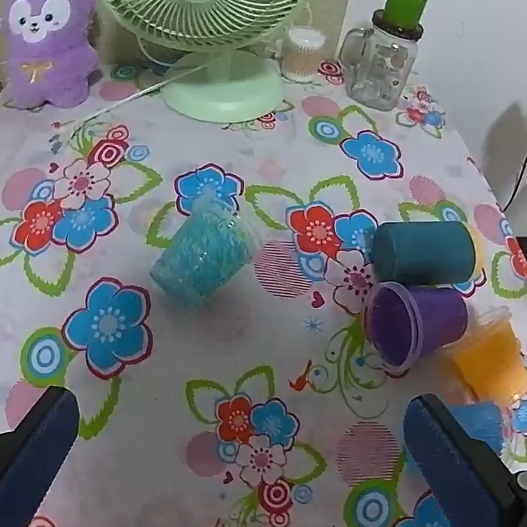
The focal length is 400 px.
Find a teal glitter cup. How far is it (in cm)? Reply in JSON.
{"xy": [204, 252], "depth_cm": 32.3}
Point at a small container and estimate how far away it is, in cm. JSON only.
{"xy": [304, 53], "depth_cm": 50.6}
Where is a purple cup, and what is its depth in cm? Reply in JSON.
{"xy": [415, 325], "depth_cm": 28.9}
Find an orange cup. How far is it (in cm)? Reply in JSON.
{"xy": [493, 366], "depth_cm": 30.0}
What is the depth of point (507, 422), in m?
0.318
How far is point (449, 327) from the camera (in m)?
0.311
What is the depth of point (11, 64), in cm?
43.0
